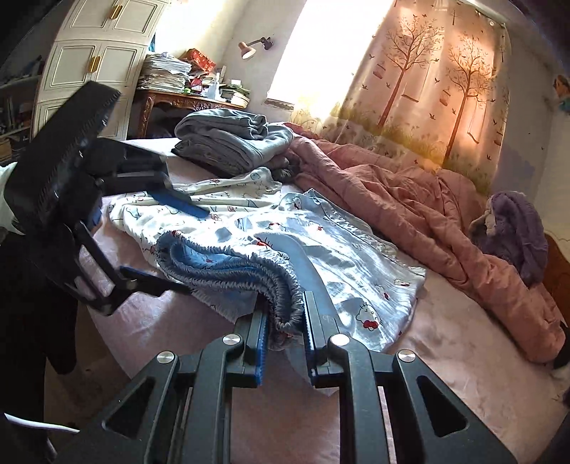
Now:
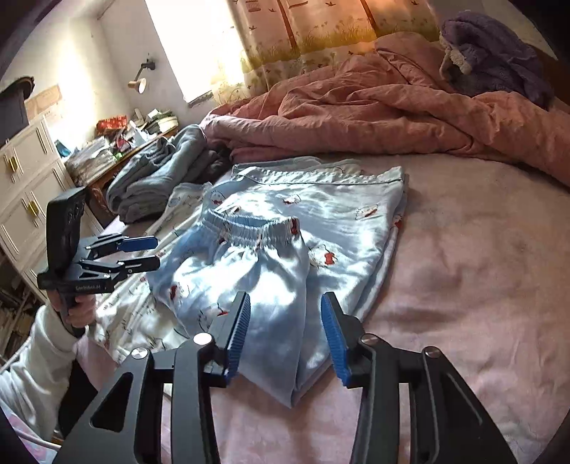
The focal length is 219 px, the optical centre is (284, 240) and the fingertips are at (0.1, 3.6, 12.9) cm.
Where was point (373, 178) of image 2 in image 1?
[406, 266]
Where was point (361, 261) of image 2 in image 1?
[398, 310]
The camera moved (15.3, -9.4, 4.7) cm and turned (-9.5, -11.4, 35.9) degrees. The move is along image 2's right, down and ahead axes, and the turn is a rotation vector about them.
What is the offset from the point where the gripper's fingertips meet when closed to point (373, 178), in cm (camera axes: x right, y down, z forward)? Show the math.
Match in image 1: (406, 266)
Lens distortion: too large to triangulate
Estimated depth ≈ 28.3 cm
Right of the camera ≈ 12.5 cm
Down from the camera ≈ -8.7 cm
From the fingertips = (right, down, depth) − fingertips = (12.5, -8.7, 28.3) − (0.1, 3.6, 12.9) = (12.4, -12.3, 15.4) cm
Between the fingers? no
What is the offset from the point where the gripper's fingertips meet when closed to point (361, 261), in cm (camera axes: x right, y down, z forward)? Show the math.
Match in image 1: (398, 310)
Lens distortion: too large to triangulate
Estimated depth ≈ 18.0 cm
Right of the camera ≈ 6.6 cm
Down from the camera ≈ 1.8 cm
From the fingertips = (right, down, depth) − fingertips = (6.6, 1.8, 18.0) − (0.1, 3.6, 12.9) = (6.5, -1.8, 5.1) cm
Between the fingers? no
